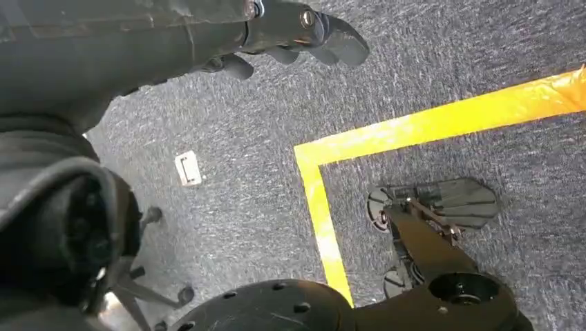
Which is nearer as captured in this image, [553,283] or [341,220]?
[553,283]

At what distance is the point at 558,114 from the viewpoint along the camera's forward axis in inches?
15.60

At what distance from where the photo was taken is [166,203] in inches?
37.64

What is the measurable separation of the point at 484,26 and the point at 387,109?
17.9 centimetres

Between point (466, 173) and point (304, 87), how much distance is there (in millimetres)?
335

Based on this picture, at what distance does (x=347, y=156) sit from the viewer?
1.867 ft

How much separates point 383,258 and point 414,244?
0.903 ft

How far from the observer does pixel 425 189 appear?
492 mm

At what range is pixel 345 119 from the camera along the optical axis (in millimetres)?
560

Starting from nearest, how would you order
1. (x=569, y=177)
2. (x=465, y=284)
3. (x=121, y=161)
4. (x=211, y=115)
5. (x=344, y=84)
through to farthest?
(x=465, y=284)
(x=569, y=177)
(x=344, y=84)
(x=211, y=115)
(x=121, y=161)

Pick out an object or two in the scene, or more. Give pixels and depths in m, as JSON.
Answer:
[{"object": "grey carpet", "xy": [450, 69], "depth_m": 0.452}]

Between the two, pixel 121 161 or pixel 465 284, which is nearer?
pixel 465 284

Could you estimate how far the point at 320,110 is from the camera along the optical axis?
0.587m

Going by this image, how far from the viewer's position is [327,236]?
62.4cm

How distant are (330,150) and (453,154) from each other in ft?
0.718

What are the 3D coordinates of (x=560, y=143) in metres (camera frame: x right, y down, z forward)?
(0.358, -0.033, 0.399)

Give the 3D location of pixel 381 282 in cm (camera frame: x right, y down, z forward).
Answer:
(16.3, 22.7, 57.7)

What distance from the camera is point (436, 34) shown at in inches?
17.87
